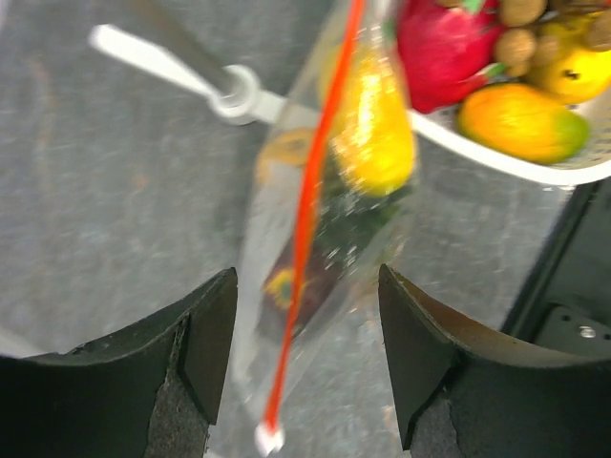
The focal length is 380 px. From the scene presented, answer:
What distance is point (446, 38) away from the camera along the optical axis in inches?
11.45

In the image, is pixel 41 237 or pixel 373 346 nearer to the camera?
pixel 373 346

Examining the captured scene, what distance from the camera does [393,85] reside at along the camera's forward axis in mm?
203

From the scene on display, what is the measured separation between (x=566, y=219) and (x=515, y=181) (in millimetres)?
62

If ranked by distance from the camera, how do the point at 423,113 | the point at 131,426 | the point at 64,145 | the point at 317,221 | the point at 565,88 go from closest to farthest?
the point at 131,426, the point at 317,221, the point at 565,88, the point at 423,113, the point at 64,145

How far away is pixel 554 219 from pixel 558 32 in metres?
0.174

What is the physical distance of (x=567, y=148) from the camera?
1.051ft

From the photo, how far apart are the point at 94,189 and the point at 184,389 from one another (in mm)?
453

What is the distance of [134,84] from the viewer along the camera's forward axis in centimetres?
44.7

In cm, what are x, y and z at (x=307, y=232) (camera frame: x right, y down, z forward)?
(-0.2, 0.1, 18.7)

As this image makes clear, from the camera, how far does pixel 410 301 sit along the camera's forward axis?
0.111 m

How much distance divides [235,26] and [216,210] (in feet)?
0.692

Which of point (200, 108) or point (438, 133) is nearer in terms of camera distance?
point (438, 133)

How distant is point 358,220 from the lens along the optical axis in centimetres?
20.5

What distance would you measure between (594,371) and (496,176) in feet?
1.245

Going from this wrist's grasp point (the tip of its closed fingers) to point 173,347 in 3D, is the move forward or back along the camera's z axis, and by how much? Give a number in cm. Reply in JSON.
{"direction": "back", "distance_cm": 6.9}

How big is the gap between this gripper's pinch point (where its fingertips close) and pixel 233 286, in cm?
2.9

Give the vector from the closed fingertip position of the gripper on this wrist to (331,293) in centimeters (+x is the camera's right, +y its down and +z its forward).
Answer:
(1.4, 1.8, 6.6)

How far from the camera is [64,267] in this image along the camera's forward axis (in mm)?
473

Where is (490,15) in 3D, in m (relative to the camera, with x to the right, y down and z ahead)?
(0.138, -0.165, 0.284)

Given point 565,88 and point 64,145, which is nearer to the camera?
point 565,88

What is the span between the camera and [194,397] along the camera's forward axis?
95 mm

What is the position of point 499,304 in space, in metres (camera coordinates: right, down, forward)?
(0.194, 0.076, 0.382)

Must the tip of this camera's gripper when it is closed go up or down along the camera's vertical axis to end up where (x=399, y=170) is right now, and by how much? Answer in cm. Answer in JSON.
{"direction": "up", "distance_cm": 5.1}

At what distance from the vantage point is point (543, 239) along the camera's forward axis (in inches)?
14.68

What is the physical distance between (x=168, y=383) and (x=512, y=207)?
0.384 meters

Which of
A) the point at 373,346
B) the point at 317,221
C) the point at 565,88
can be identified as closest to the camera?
the point at 317,221
